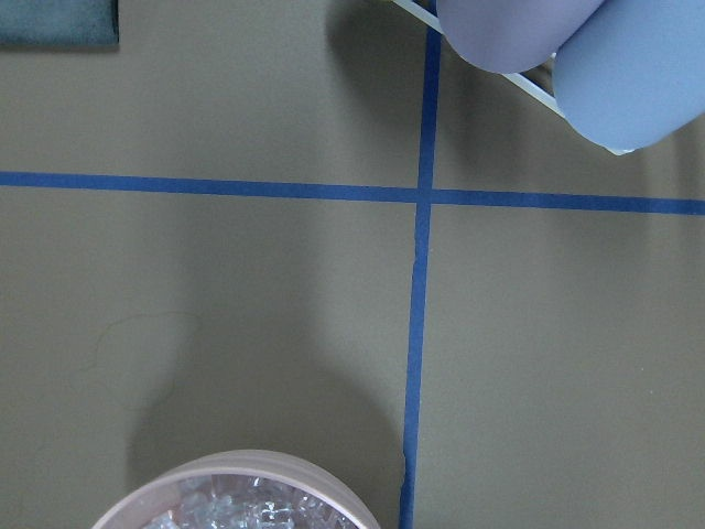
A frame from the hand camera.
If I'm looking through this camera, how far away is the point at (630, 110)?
Looks like 9.8 in.
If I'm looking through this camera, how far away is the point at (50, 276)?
Looks like 14.4 in.
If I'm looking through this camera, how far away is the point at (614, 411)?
Looks like 14.0 in.
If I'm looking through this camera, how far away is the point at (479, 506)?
Looks like 14.3 in.
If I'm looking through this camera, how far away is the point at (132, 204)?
Looks like 14.2 in.
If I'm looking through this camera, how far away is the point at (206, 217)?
Looks like 14.1 in.
